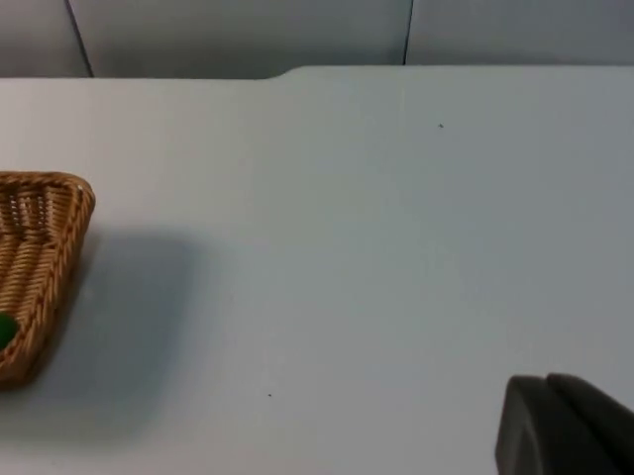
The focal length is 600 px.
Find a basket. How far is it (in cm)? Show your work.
Location: (47, 208)
Edges: (47, 172), (47, 352)
Apparent size = 352 - 172 = 180 px
True size ~ 15.3 cm
Distance = focal length * true size / apparent size = 600 * 15.3 / 180 = 51.0 cm
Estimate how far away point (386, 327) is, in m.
0.501
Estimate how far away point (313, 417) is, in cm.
45.1
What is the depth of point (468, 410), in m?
0.454
